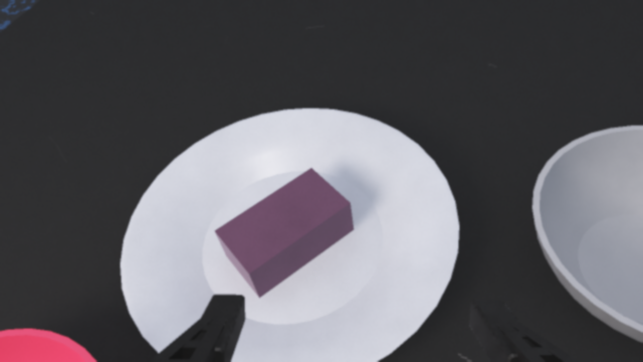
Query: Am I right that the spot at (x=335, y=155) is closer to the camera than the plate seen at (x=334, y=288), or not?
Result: no
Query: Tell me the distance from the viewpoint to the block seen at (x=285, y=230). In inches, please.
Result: about 10.8 inches
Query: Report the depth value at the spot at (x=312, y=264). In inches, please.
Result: about 11.4 inches
